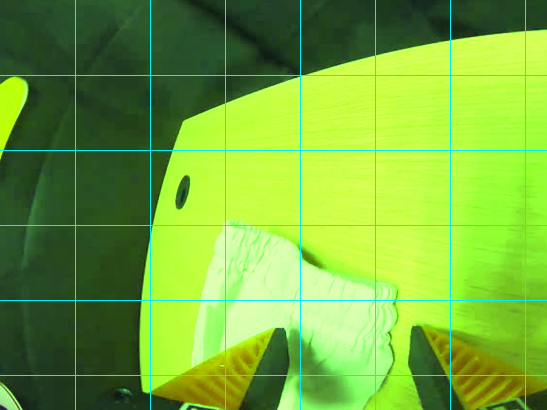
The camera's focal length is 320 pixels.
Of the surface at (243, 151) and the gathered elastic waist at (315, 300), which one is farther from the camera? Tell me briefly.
My answer is the surface at (243, 151).
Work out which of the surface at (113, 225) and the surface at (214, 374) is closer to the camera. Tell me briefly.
It looks like the surface at (214, 374) is nearer.
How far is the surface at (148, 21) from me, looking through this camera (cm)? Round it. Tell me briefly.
45 centimeters.
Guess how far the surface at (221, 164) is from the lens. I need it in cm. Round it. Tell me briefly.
That's 39 centimeters.
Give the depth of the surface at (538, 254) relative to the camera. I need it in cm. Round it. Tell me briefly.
10 centimeters or so.
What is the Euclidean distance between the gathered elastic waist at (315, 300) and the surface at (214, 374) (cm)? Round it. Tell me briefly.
I'd say 8 centimeters.
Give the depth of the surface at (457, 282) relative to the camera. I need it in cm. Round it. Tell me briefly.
The depth is 13 centimeters.
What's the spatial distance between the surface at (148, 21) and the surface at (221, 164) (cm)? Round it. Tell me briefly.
Looks like 38 centimeters.
